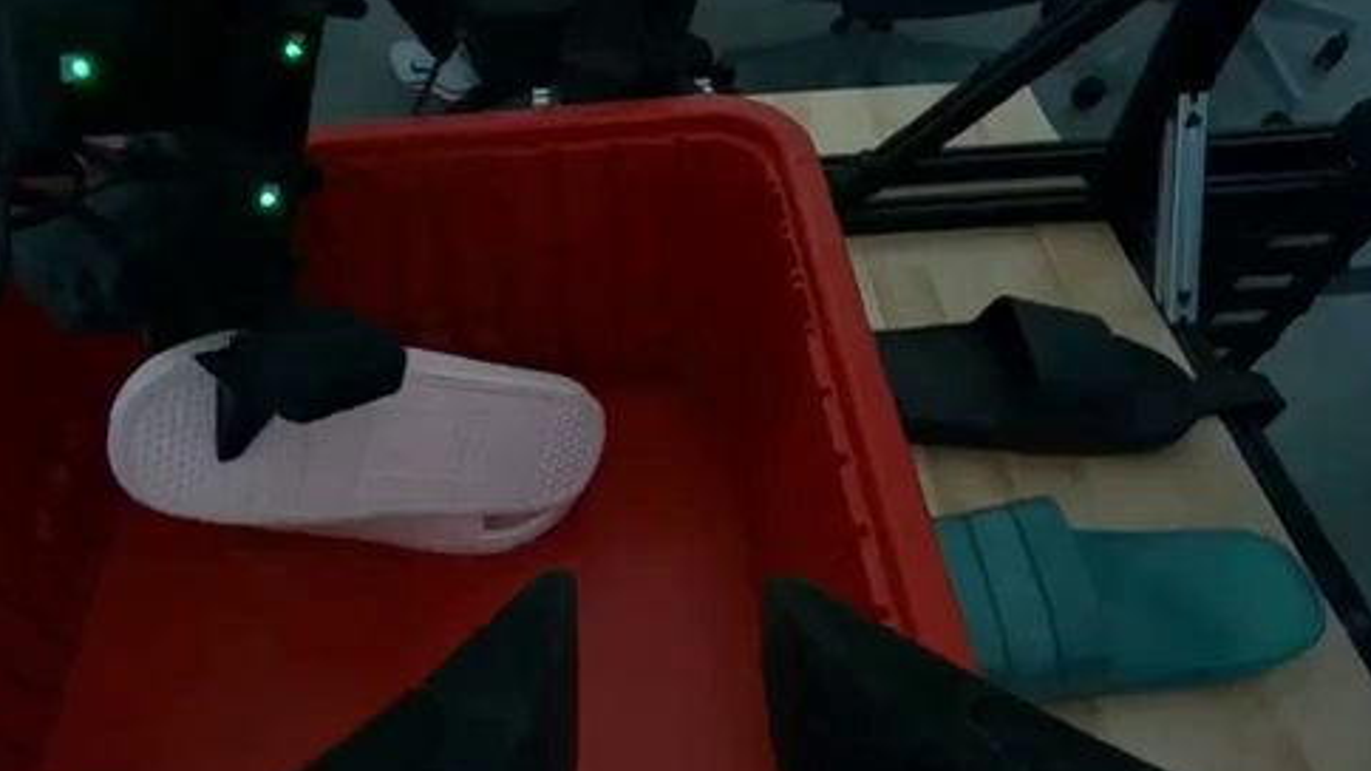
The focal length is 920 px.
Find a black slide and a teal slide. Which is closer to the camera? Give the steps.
Black slide: pixel (1024, 381), depth ≈ 56.3 cm
Teal slide: pixel (1106, 610), depth ≈ 47.9 cm
Depths: 47.9 < 56.3
Answer: teal slide
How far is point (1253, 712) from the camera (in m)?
0.486
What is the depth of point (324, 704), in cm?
49.7
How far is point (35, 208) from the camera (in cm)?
31.7
